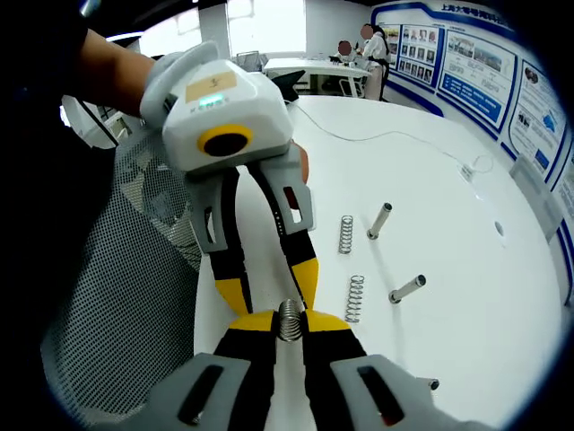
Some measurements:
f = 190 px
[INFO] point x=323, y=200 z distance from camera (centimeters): 27.7
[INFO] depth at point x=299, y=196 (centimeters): 13.4
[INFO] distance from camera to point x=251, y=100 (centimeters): 6.9
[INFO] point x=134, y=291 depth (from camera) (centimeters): 16.4
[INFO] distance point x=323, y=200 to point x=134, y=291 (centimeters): 29.0
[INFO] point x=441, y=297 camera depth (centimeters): 17.4
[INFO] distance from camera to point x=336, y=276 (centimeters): 20.6
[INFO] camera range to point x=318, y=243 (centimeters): 23.3
